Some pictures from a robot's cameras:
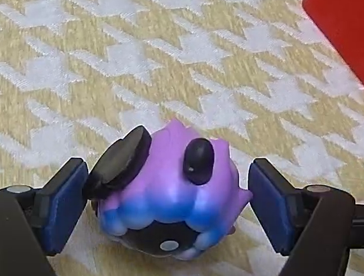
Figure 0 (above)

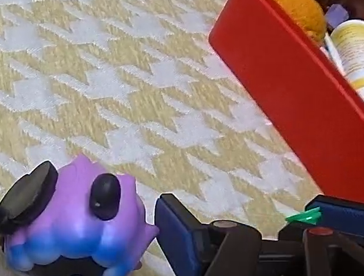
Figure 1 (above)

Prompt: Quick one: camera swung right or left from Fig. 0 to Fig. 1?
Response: Right.

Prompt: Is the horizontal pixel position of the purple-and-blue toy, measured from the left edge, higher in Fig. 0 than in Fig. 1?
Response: Yes.

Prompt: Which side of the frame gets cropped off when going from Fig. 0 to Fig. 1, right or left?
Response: Left.

